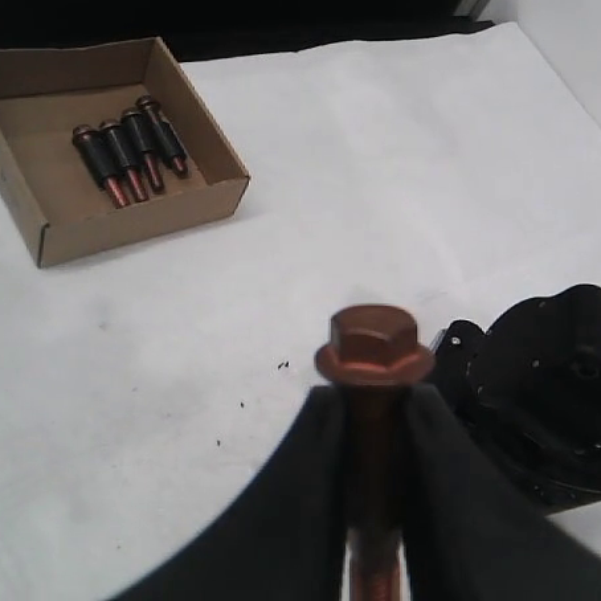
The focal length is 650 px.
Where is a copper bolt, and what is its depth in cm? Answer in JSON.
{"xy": [373, 359], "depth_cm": 10.5}
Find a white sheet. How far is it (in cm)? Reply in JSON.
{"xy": [436, 178], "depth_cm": 66.8}
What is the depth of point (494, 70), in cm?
83.2
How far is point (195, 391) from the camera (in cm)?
43.7
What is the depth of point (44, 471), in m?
0.37
